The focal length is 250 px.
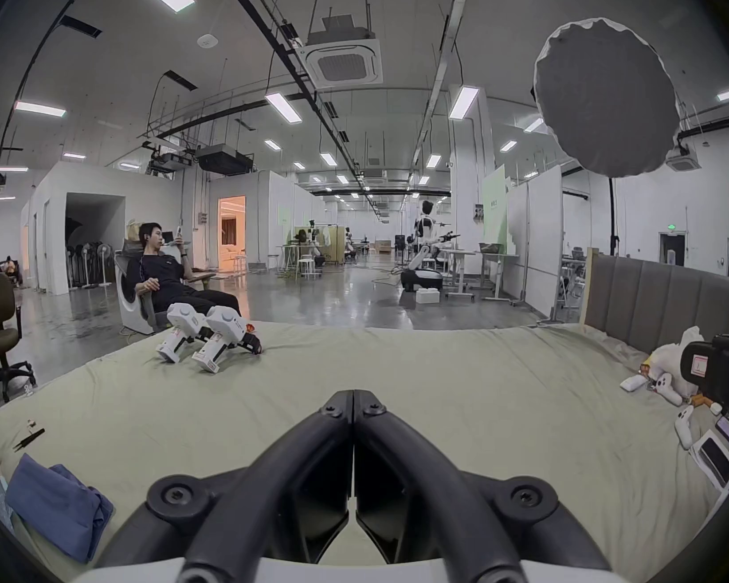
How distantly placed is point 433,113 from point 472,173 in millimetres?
1946

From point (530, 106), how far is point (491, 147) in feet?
6.530

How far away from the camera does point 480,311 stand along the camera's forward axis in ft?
9.953

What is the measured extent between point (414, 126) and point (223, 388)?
295.38 inches

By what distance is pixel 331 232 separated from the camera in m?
6.930

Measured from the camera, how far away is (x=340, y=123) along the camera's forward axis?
20.288 ft

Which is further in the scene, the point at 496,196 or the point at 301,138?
the point at 301,138

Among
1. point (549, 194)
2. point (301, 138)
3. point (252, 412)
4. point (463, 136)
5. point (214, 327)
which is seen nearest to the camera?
point (252, 412)

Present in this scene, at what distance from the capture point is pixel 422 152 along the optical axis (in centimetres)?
656.1

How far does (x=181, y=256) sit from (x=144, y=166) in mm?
6313

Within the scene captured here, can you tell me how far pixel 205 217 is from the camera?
6.252m

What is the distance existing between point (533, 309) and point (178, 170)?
8.920 meters

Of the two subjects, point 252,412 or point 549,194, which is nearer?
point 252,412

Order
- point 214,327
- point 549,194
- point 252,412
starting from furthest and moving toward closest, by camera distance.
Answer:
point 549,194 > point 214,327 > point 252,412

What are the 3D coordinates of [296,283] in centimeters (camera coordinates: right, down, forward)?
(-137.1, -15.0, 498.0)

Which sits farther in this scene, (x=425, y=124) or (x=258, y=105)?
(x=425, y=124)

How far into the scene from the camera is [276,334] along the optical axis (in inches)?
36.97

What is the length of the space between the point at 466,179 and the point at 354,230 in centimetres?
345.5

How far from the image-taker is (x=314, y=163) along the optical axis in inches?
280.24

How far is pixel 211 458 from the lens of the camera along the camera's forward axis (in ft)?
1.042

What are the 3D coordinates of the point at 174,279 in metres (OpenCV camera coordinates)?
(-1.368, -0.076, 1.469)

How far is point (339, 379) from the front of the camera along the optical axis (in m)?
0.636

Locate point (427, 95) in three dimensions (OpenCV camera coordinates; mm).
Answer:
(1640, -4845, 4866)
